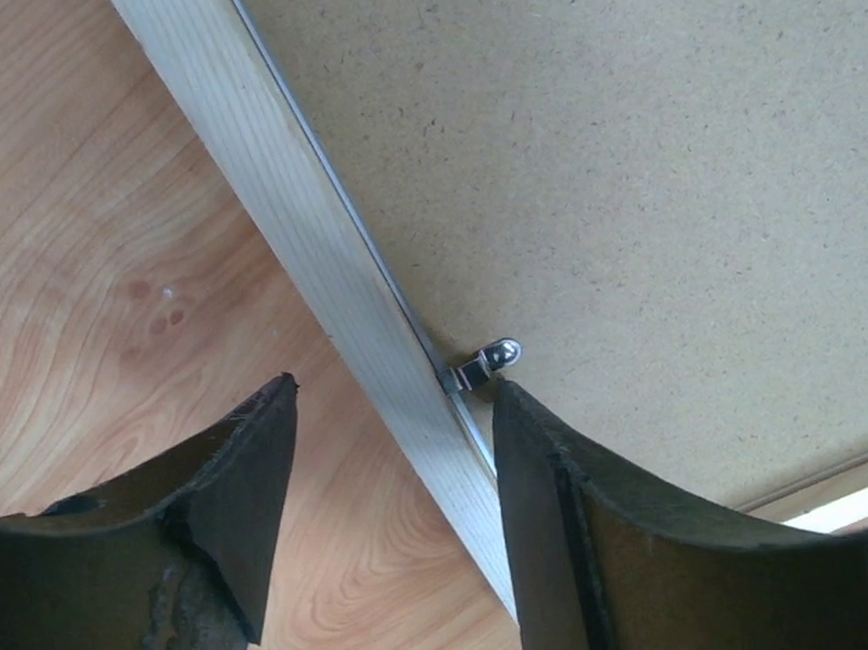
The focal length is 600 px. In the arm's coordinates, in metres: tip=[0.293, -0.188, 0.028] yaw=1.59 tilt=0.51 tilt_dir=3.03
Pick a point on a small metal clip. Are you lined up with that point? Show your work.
Small metal clip: pixel (464, 377)
Going straight down, the gripper lands at: (393, 391)
Offset right in the image ≈ 0.019 m
Offset up in the image ≈ 0.000 m
Image right, in the arm's axes = (cos(yaw), sin(yaw)) = (cos(1.59), sin(1.59)) = (-0.019, 1.000)
Image up, in the arm's axes = (-sin(yaw), cos(yaw)) = (-1.000, -0.019)
Move = offset right × image right + offset up × image up = 0.019 × (-0.019, 1.000) + 0.000 × (-1.000, -0.019) = (0.000, 0.019) m
Target = tip + move = (0.293, -0.188) + (0.000, 0.019) = (0.293, -0.169) m
Distance to move = √(0.000² + 0.019²) = 0.019 m
Lined up (within 0.02 m)? 0.019 < 0.02, so yes
